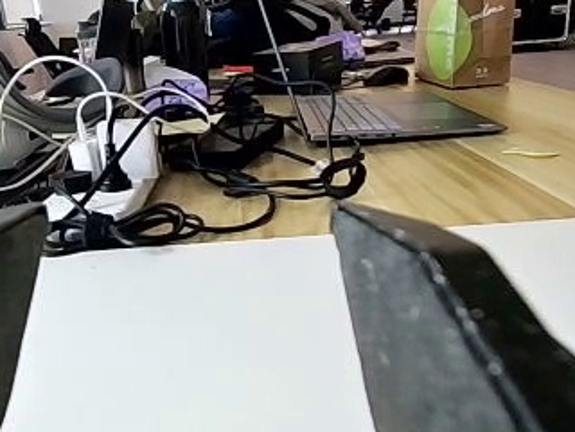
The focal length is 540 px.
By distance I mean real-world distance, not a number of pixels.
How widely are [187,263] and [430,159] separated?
371mm

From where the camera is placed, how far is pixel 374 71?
139.3 centimetres

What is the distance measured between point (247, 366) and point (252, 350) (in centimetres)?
1.4

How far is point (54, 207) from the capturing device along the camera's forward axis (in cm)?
48.3

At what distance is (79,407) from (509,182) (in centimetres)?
47.0

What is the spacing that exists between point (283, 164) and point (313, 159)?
0.042m

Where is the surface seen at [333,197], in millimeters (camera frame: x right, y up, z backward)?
(44, 19, -561)

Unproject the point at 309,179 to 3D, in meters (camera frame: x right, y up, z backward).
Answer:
(0.022, 0.039, -0.586)

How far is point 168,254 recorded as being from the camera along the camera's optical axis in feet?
1.398

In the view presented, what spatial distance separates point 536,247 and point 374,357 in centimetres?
36.9

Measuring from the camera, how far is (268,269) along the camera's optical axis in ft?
1.310

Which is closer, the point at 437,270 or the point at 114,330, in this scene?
the point at 437,270

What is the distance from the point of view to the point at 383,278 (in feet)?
0.274

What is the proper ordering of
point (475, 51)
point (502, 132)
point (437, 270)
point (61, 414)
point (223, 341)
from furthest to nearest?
point (475, 51) → point (502, 132) → point (223, 341) → point (61, 414) → point (437, 270)

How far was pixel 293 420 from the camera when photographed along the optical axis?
25.9 cm

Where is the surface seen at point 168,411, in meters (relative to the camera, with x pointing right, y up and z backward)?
(-0.058, -0.094, -0.263)

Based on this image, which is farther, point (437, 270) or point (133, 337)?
point (133, 337)

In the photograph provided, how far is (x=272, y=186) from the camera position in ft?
1.907

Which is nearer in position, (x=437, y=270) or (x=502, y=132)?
(x=437, y=270)

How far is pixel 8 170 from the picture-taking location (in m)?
0.578

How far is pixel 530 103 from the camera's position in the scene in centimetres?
92.7

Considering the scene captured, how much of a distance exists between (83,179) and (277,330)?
296 mm

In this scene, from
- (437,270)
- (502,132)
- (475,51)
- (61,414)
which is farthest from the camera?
(475,51)
